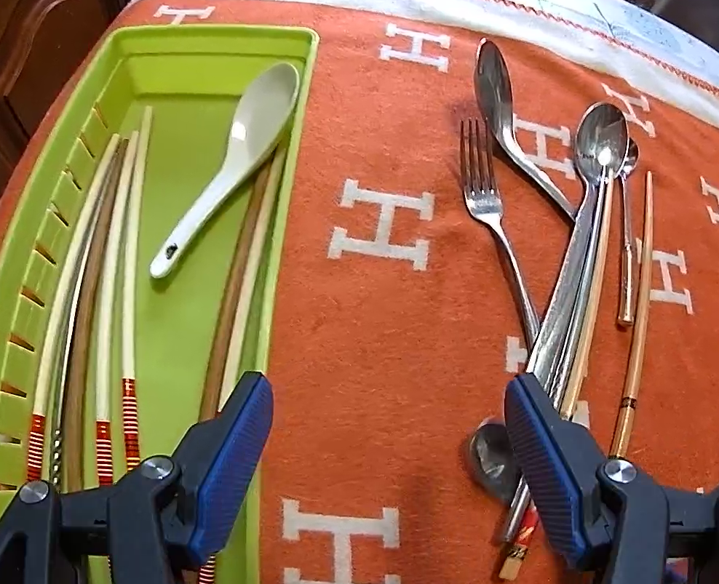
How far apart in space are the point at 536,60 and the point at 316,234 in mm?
225

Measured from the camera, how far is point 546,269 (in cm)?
21.6

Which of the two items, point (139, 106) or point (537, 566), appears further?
point (139, 106)

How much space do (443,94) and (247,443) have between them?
237 mm

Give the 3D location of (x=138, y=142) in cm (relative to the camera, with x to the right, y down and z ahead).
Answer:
(-11.9, -7.8, 20.9)

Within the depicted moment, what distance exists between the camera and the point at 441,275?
0.208 meters

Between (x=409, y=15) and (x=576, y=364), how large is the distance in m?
0.268

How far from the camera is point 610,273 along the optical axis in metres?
0.221

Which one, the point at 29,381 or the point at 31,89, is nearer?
the point at 29,381

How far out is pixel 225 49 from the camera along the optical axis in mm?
207

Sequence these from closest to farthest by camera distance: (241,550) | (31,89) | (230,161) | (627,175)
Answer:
(241,550)
(230,161)
(627,175)
(31,89)

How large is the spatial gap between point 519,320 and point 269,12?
267 mm

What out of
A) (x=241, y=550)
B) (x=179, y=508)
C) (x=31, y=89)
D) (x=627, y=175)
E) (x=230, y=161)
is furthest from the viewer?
(x=31, y=89)

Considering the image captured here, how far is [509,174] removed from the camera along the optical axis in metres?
0.238

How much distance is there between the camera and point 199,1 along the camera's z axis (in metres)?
0.273

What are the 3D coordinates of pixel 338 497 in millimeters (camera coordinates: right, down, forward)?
(-9, 82, 165)

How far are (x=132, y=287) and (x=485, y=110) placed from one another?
207 mm

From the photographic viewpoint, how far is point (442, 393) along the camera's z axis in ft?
0.611

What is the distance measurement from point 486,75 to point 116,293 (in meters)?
0.227

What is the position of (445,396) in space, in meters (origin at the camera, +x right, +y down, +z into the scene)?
(0.036, 0.045, 0.186)

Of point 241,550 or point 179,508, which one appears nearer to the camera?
point 179,508

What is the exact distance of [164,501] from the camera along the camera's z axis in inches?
2.84

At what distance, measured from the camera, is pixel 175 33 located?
0.197m
